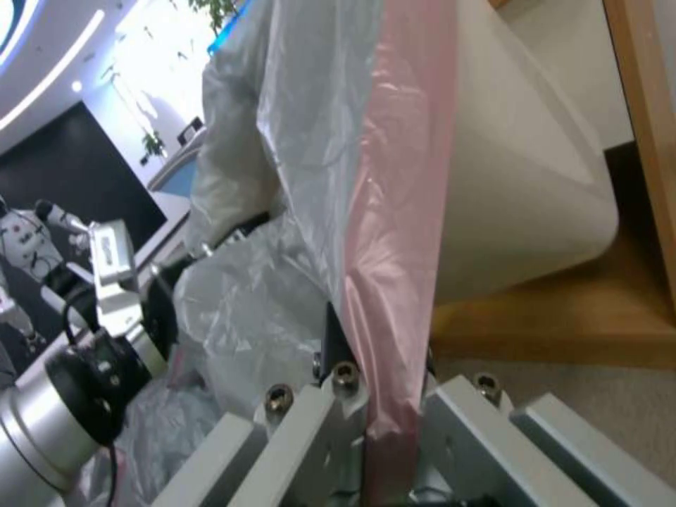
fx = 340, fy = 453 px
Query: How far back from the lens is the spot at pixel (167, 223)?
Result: 464.6 cm
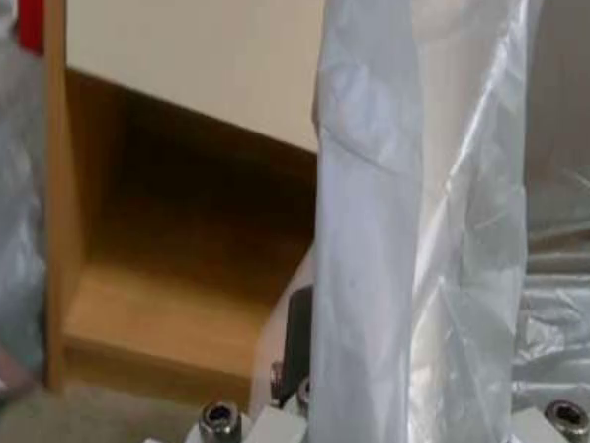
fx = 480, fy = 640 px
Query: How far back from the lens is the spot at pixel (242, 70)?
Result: 33.1 cm
